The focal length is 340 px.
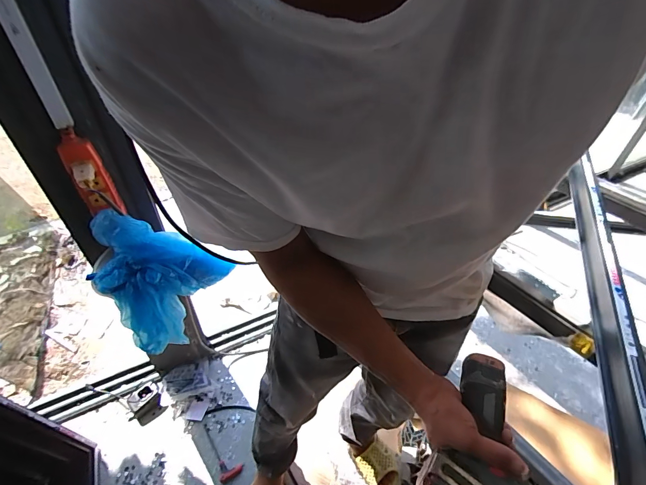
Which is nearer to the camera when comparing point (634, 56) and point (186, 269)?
point (634, 56)

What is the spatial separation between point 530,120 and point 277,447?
2.937 ft

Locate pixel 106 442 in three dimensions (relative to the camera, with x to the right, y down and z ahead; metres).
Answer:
(-0.648, 0.597, 1.022)

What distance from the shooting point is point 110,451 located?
1008 mm

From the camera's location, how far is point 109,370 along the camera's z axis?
3.979 ft

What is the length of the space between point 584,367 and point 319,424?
95.7 centimetres

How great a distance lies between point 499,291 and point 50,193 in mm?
883

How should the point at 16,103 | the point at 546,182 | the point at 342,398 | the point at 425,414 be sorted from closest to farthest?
the point at 546,182 < the point at 425,414 < the point at 16,103 < the point at 342,398

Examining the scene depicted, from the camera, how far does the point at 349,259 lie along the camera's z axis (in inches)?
15.12

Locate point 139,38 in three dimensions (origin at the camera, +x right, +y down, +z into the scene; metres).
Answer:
(-0.099, -0.110, 0.184)

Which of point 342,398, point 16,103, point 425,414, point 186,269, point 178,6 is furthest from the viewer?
point 342,398

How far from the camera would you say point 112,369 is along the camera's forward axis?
121.4 cm

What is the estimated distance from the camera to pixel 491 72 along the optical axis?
19.8 centimetres

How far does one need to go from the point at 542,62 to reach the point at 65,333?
1.60 meters

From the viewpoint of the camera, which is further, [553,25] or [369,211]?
[369,211]

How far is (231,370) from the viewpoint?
48.15 inches

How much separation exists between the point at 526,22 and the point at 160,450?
4.168 ft

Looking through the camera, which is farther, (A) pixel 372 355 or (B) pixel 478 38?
(A) pixel 372 355

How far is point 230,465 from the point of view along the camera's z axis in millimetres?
1012

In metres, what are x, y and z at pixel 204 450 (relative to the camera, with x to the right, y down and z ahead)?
(-0.360, 0.629, 1.037)

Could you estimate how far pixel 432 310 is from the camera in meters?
0.53

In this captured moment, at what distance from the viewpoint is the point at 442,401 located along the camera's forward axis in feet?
1.28

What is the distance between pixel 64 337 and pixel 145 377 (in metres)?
0.38
